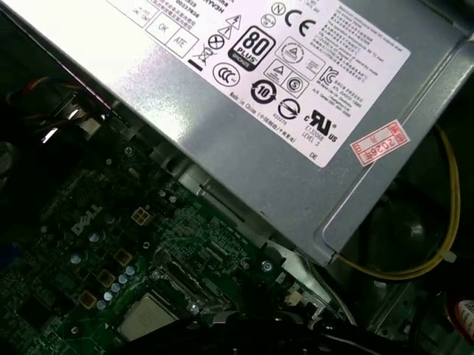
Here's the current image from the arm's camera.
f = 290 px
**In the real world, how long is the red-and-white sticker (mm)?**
15 millimetres

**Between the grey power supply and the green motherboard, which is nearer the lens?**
The grey power supply

